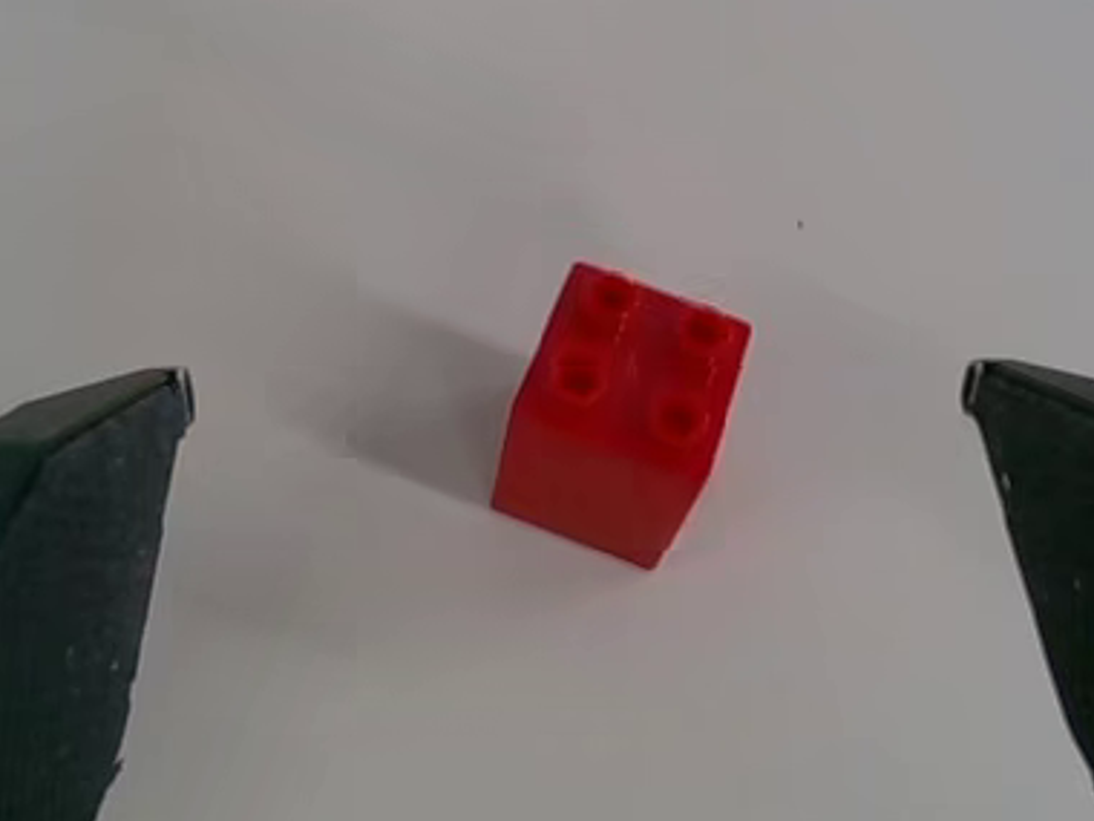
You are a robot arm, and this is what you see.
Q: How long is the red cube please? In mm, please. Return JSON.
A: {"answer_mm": 42}
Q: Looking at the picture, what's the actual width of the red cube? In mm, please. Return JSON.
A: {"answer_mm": 29}
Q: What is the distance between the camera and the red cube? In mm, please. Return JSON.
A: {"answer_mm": 168}
